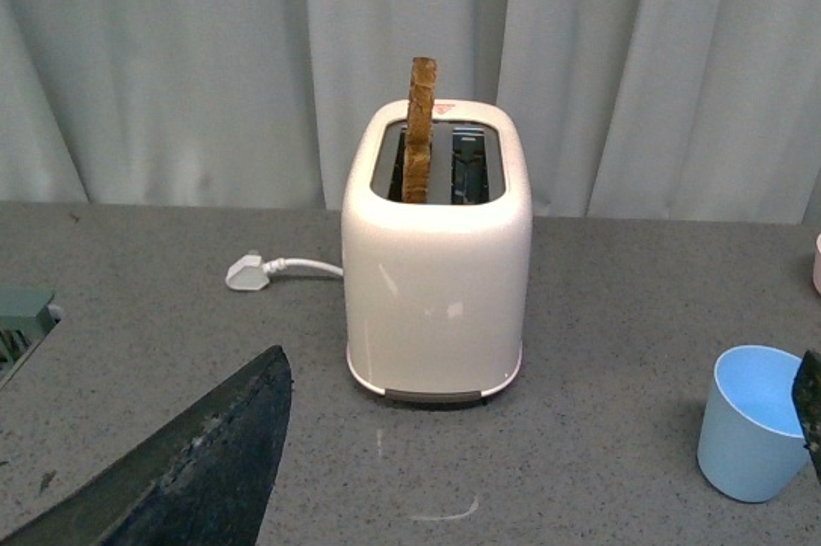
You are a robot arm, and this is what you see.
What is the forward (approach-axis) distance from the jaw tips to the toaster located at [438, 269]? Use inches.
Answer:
9.7 inches.
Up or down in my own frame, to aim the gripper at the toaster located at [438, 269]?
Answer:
Down.
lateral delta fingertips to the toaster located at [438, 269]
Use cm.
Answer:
Left: 3.7 centimetres.
